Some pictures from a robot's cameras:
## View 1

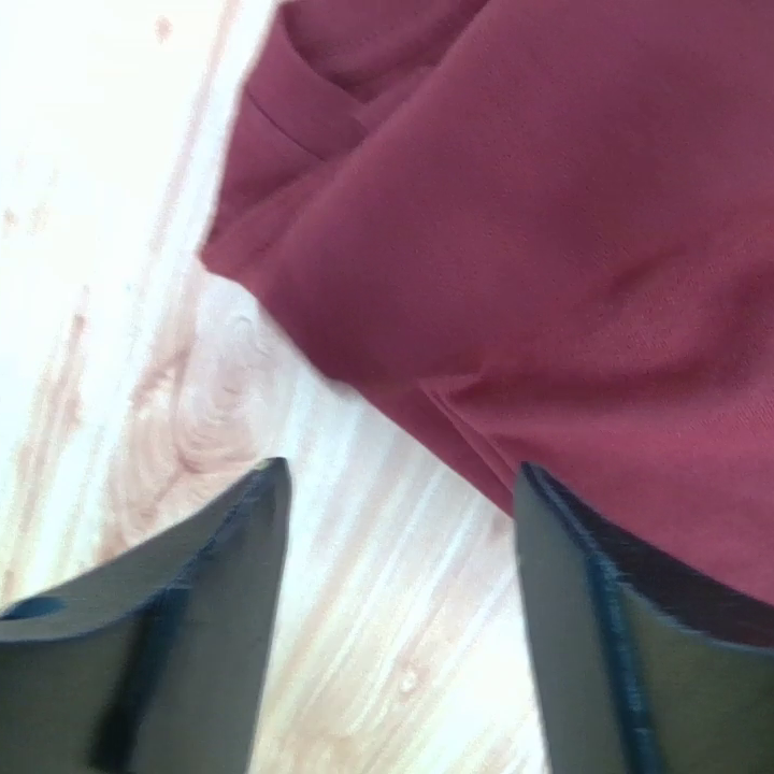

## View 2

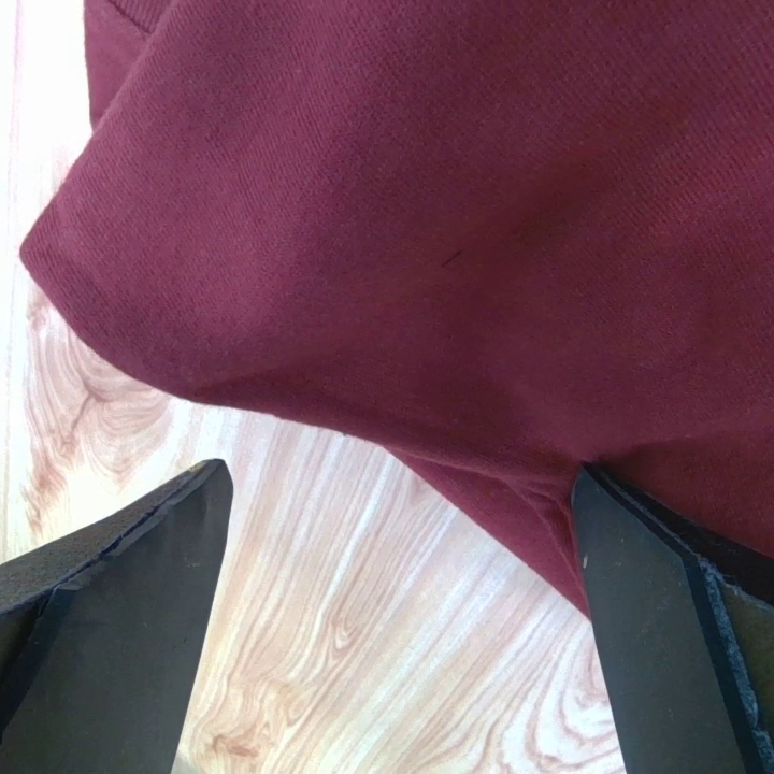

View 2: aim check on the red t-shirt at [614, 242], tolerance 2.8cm No.
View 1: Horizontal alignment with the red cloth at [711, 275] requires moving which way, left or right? Right.
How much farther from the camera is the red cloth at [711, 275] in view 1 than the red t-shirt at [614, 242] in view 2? 4.7cm.
